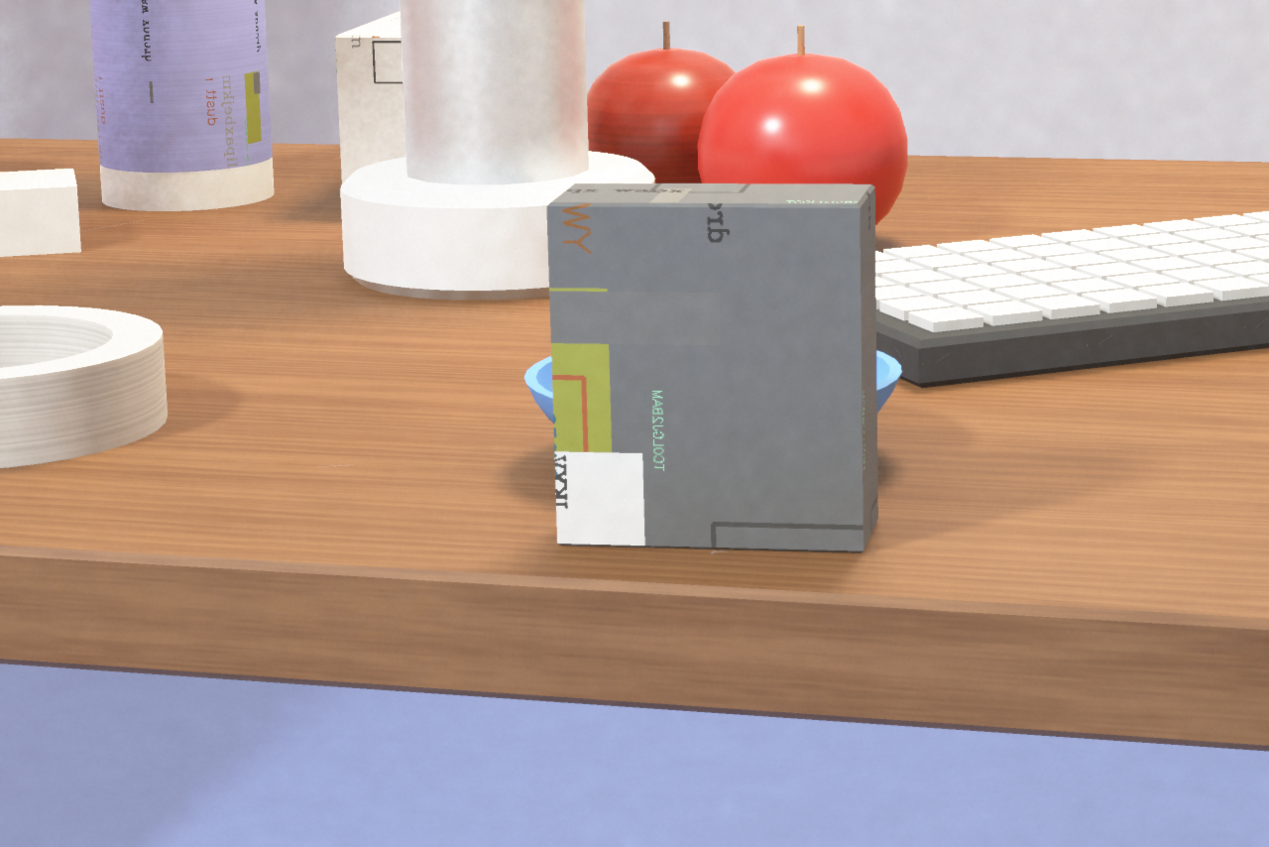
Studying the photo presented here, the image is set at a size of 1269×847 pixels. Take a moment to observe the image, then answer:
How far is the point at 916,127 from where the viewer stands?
140.14 inches

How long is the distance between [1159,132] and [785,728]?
740 mm

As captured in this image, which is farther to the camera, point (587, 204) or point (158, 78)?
point (158, 78)

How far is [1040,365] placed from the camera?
0.950m

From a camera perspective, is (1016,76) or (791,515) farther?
(1016,76)

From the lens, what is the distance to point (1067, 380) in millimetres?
944

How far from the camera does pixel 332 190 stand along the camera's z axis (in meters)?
1.311

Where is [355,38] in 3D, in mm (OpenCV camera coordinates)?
(-103, -142, 1219)

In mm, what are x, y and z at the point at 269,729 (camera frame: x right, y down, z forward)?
(-391, 328, 3554)

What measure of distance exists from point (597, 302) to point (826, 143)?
36.2 cm

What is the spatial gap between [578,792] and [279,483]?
2507 millimetres

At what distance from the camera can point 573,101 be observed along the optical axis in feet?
3.614

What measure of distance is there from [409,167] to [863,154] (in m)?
0.153

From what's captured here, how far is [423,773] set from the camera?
3.403 metres

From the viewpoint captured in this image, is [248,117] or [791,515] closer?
[791,515]

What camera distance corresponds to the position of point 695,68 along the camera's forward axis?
1199mm

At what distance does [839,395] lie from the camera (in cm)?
76.3
